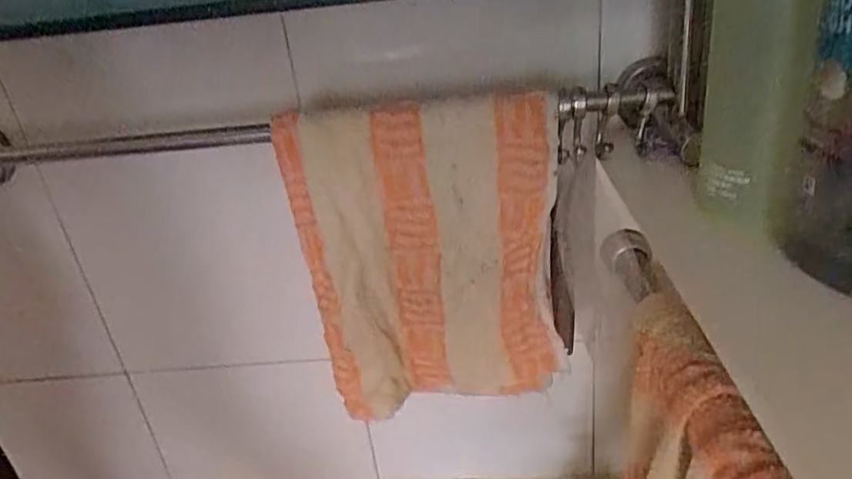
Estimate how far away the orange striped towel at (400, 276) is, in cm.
38.1
